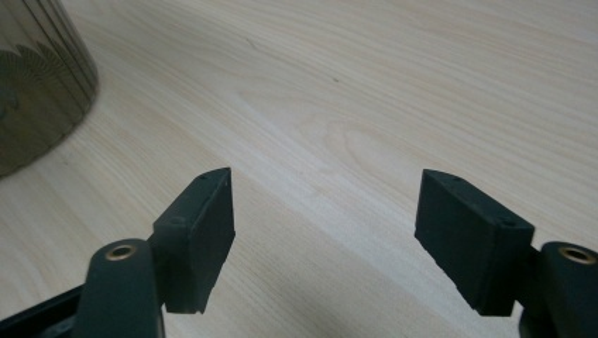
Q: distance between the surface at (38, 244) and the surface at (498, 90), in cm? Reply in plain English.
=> The surface at (38, 244) and the surface at (498, 90) sit about 31.9 cm from each other.
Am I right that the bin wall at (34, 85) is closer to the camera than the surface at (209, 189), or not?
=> nope
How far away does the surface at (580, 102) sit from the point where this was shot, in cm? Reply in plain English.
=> Seen from the camera, the surface at (580, 102) lies at a depth of 22.5 cm.
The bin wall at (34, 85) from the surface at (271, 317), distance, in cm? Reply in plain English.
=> The straight-line distance between the bin wall at (34, 85) and the surface at (271, 317) is 19.4 cm.
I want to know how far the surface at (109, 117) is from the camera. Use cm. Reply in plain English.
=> From the lens, the surface at (109, 117) is about 22.1 cm away.
